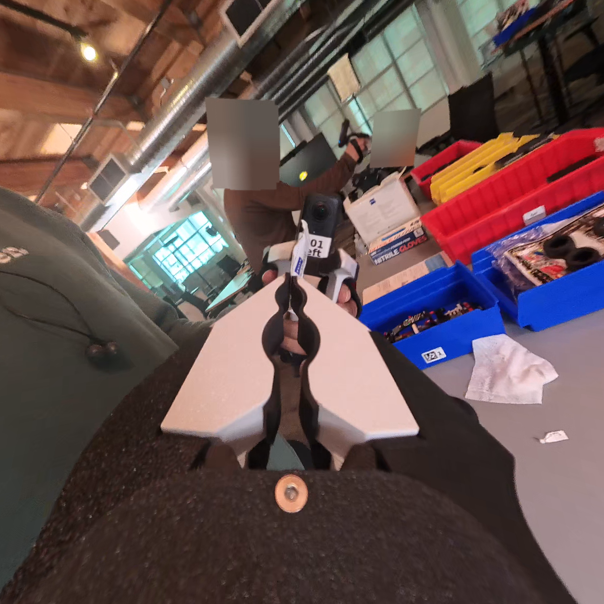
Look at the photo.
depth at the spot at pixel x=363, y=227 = 1.24 metres
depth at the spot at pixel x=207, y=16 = 3.17 metres
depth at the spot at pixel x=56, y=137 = 3.35 metres
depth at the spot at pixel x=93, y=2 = 2.33 metres
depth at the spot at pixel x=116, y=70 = 2.39 metres
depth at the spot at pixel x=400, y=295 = 0.74 metres
